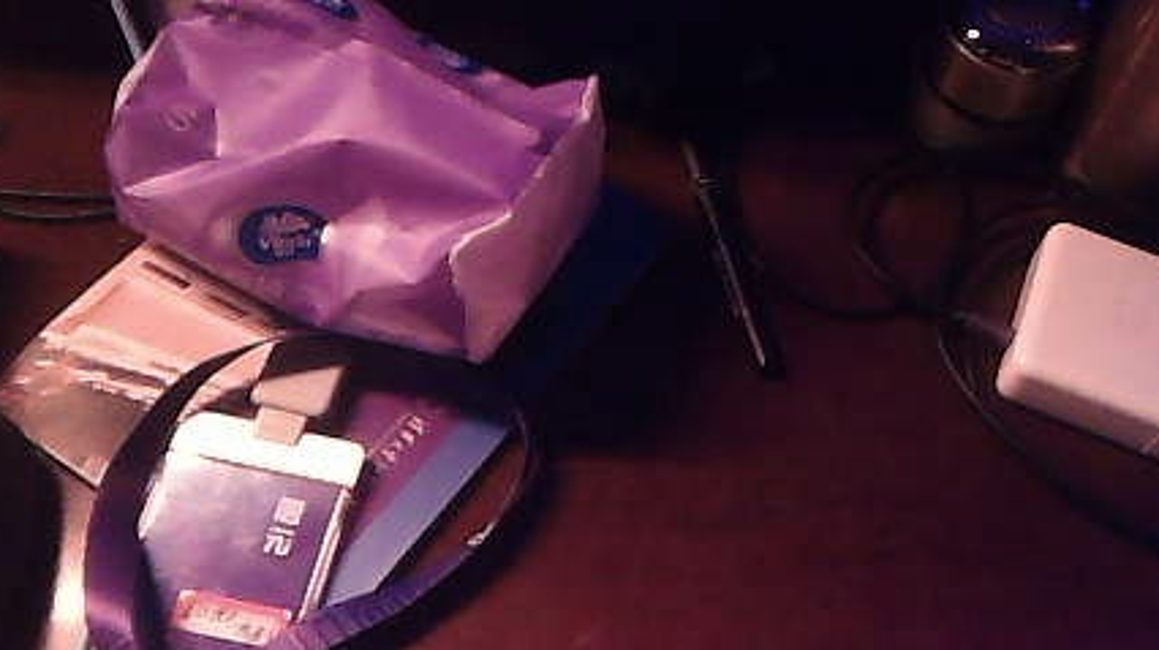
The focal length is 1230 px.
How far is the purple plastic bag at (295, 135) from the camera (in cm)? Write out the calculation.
True span ≈ 14.6 cm
Endpoints: (134, 68), (566, 249)
Span in the image = sqrt((566 - 134)^2 + (249 - 68)^2) = 468 px
Depth = focal length * true span / span in the image = 1230 * 14.6 / 468 = 38.4 cm
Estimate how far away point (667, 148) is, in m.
0.53
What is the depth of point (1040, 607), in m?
0.45
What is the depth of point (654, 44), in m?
0.55
